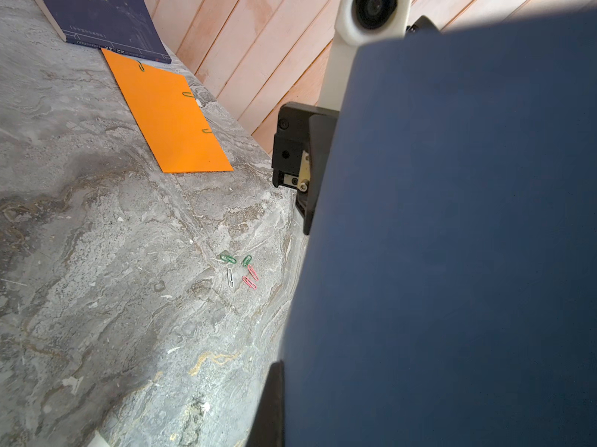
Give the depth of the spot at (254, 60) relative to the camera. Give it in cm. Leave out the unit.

56.1

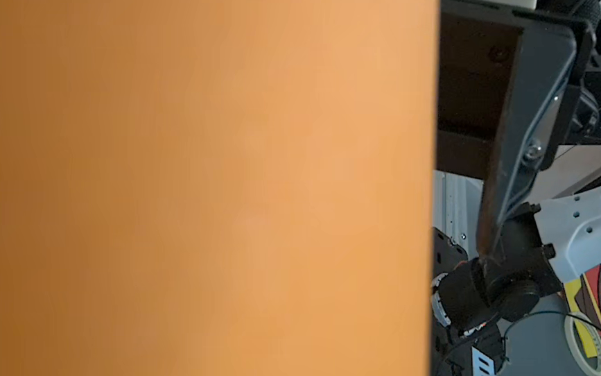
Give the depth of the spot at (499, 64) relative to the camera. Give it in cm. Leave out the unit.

16.1

